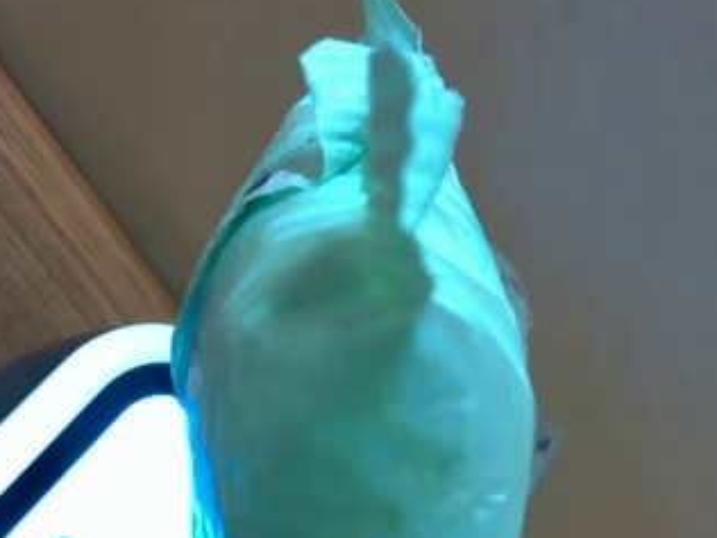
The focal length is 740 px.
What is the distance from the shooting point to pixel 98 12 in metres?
0.204

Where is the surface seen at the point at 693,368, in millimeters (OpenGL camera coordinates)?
(82, -25, -179)

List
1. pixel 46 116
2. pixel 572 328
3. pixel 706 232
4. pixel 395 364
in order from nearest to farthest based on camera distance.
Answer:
pixel 395 364
pixel 706 232
pixel 572 328
pixel 46 116

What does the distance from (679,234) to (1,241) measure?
0.182m

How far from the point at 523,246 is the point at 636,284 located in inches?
1.10

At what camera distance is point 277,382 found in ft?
0.198

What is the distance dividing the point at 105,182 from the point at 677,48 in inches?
6.87

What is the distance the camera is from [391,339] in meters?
0.059

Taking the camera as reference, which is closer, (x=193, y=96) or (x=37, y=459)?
(x=37, y=459)

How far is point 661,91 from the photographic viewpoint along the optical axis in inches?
5.86

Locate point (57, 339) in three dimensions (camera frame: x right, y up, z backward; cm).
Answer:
(-9.1, -2.1, -22.0)

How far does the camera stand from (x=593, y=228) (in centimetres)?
17.2

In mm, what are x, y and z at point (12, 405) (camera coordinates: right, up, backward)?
(-62, -24, -128)

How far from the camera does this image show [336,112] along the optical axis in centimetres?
8.0

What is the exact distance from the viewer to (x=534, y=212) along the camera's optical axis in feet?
0.578

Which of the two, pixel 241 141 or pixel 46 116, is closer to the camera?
pixel 241 141

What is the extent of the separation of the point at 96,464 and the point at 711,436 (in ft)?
0.492

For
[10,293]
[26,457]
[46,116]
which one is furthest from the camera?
[46,116]

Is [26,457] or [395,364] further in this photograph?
[26,457]

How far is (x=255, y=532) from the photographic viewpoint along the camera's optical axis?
60mm

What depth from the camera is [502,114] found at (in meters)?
0.166

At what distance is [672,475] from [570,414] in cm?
3.2

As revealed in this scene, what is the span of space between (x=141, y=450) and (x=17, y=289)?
3.98 inches
